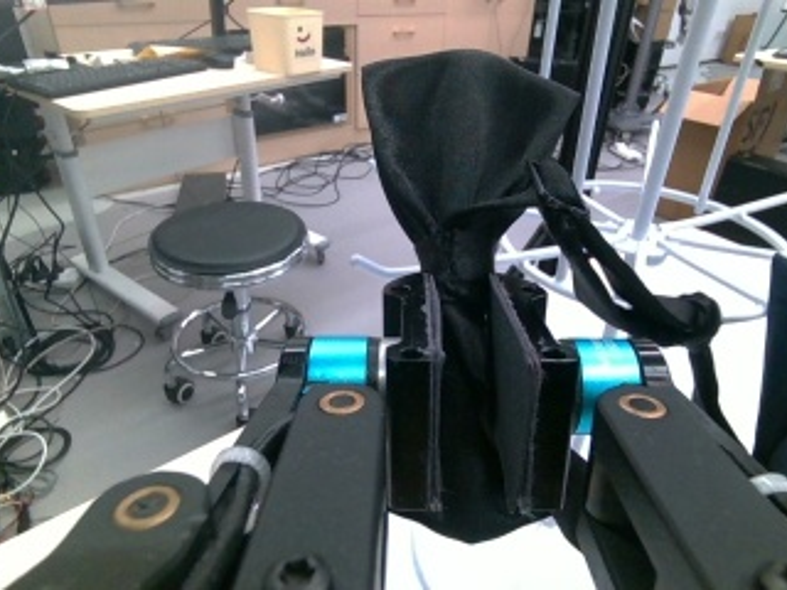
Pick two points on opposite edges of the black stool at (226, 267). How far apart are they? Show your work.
True size ≈ 43.7 cm
Opposite edges: (223, 376), (228, 199)
Apparent size = √((228 - 223)² + (376 - 199)²) = 177 px
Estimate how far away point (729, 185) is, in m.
2.02
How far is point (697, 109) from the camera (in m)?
1.97
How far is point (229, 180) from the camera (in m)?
2.34
